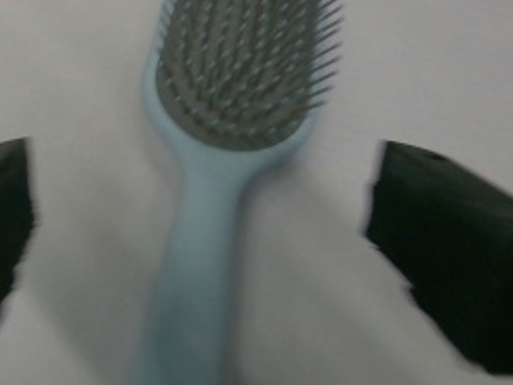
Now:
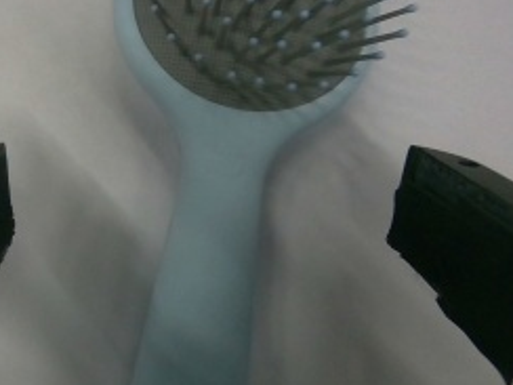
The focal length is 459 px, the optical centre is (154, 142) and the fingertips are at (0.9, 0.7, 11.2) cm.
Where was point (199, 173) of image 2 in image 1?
[193, 192]
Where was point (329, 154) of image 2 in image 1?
[290, 190]
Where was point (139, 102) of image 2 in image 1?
[156, 146]
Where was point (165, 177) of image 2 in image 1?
[170, 201]
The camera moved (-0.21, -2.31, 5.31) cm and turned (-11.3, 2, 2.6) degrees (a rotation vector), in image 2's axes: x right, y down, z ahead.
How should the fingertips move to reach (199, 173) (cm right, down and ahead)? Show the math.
Match in image 1: (193, 192)
Lens distortion: small
Without the rotation = (193, 192) rotated by (11.3, -2, -2.6) degrees = (177, 100)
Disparity in y = 100 - 173 = -73 px
Pixels from centre = 100 - 142 = -42 px
Depth = (focal length * move down - pixels from centre * move ahead) / disparity = (459 * (-2.31) - (-42) * 5.31) / (-73) = (-1060.29 - (-223.02)) / (-73) = -837.27 / (-73) = 11.5 cm
Right of the camera = (x - centre x) * depth / focal length = (199 - 154) * 11.5 / 459 = 1.1 cm
Down from the camera = (y - centre y) * depth / focal length = (173 - 142) * 11.5 / 459 = 0.8 cm
Offset = (right, down, depth) - fingertips = (1.1, 0.8, 11.5) - (0.9, 0.7, 11.2) = (0.2, 0.1, 0.3) cm
Would closing now pinch that exact spot? yes
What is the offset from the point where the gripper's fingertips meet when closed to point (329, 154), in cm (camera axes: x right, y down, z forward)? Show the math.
Match in image 1: (290, 190)
Lens distortion: small
Without the rotation = (290, 190) rotated by (11.3, -2, -2.6) degrees = (273, 93)
Disparity in y = 93 - 154 = -61 px
Pixels from centre = 93 - 142 = -49 px
Depth = (focal length * move down - pixels from centre * move ahead) / disparity = (459 * (-2.31) - (-49) * 5.31) / (-61) = (-1060.29 - (-260.19)) / (-61) = -800.1 / (-61) = 13.1 cm
Right of the camera = (x - centre x) * depth / focal length = (329 - 154) * 13.1 / 459 = 5.0 cm
Down from the camera = (y - centre y) * depth / focal length = (154 - 142) * 13.1 / 459 = 0.3 cm
Offset = (right, down, depth) - fingertips = (5.0, 0.3, 13.1) - (0.9, 0.7, 11.2) = (4.1, -0.4, 1.9) cm
Would closing now pinch that exact spot? no
